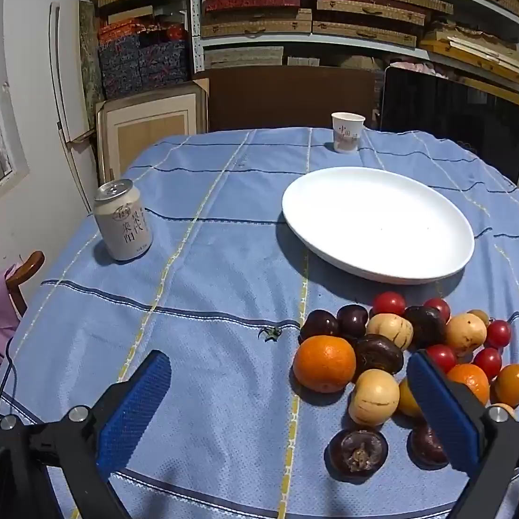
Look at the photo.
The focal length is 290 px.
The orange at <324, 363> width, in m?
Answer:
0.045
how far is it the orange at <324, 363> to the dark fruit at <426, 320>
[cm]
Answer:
10.1
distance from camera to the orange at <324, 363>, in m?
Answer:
0.191
